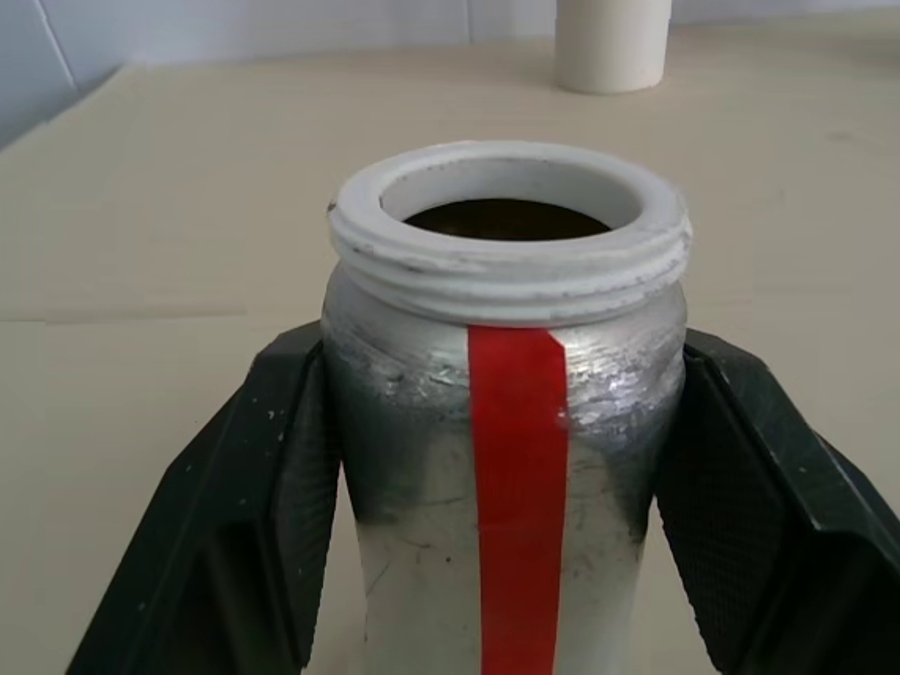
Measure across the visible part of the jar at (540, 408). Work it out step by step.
True span: about 4.0 cm
Edges: (336, 408), (675, 408)
Span in the image = 675 - 336 = 339 px
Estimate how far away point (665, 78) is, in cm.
46.5
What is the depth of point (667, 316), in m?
0.070
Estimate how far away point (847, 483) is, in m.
0.060
